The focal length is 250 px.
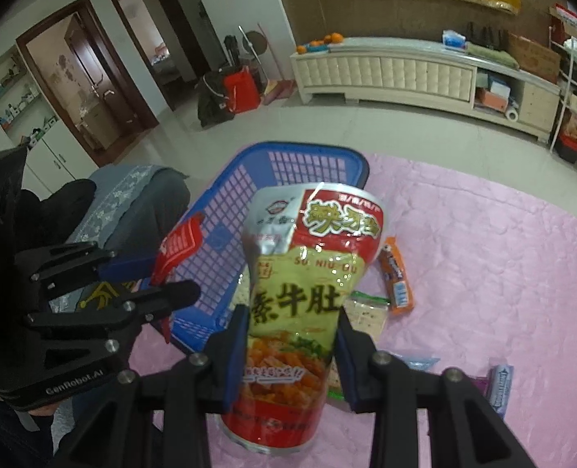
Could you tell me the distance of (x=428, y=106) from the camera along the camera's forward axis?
1.132 meters

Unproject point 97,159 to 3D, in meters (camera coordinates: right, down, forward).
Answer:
(-1.848, -0.755, 1.840)

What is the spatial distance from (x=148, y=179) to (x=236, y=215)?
19.45 inches

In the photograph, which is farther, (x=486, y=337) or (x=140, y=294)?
(x=486, y=337)

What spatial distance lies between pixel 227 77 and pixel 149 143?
1074mm

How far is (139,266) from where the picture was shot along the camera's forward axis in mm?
141

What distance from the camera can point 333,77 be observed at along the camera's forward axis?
1275 millimetres

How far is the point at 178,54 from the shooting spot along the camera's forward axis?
2457 mm

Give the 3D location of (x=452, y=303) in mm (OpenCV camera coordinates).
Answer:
(196, 80, 244)

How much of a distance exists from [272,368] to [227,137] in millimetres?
1645

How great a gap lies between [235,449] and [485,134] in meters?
1.567

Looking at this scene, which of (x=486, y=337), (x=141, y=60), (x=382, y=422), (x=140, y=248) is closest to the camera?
(x=382, y=422)

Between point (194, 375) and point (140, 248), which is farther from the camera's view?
point (140, 248)

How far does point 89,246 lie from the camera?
13.8 cm

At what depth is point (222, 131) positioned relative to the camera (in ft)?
5.271

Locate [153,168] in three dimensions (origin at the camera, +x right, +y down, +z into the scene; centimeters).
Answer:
(-42.3, -21.0, 68.6)

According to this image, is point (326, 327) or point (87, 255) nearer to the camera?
point (326, 327)

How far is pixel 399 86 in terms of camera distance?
1134 millimetres

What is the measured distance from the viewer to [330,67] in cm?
122.5

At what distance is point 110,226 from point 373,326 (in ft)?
2.209

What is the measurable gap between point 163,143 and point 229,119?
0.660m

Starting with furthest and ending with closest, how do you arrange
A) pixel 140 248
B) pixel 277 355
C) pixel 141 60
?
pixel 141 60
pixel 140 248
pixel 277 355

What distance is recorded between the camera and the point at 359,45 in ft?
3.384
